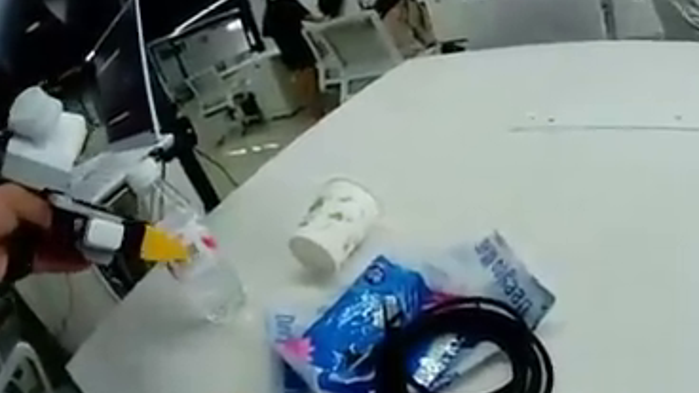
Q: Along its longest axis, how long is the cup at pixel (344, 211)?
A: roughly 3.8 inches
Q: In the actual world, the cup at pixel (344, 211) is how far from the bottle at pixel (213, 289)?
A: roughly 5.8 inches
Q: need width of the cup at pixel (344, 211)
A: roughly 2.3 inches
